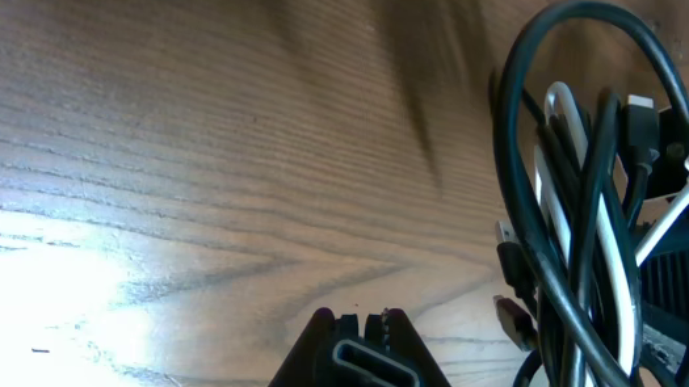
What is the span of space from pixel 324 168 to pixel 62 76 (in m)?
0.118

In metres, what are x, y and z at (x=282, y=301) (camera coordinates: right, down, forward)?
(-0.033, 0.059, 0.236)

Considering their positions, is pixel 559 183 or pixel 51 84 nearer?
pixel 559 183

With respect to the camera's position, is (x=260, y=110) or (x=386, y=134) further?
(x=386, y=134)

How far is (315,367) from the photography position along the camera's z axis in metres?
0.068

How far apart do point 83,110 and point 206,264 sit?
3.35 inches

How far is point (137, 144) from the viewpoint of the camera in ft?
0.578

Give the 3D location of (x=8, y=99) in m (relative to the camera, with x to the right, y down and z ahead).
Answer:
(-0.118, -0.033, 0.152)

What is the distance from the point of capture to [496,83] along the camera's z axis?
0.886ft

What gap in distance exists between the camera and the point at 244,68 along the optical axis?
189 mm

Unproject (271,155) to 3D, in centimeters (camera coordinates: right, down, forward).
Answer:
(-3.5, -1.8, 20.7)

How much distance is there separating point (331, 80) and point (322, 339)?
0.158m

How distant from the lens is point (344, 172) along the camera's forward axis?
232 mm

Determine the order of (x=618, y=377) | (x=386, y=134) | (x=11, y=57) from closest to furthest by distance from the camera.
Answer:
(x=618, y=377) < (x=11, y=57) < (x=386, y=134)

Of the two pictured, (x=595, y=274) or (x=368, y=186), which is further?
(x=368, y=186)

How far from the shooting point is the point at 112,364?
0.198 m

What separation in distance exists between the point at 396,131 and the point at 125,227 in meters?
0.144

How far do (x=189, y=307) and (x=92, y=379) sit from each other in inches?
1.96

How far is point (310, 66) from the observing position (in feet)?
0.668

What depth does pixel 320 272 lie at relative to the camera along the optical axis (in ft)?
0.797

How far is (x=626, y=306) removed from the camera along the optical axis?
126 mm

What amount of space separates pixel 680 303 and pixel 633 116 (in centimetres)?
7.7

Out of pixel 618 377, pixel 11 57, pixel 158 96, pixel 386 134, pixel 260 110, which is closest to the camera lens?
pixel 618 377
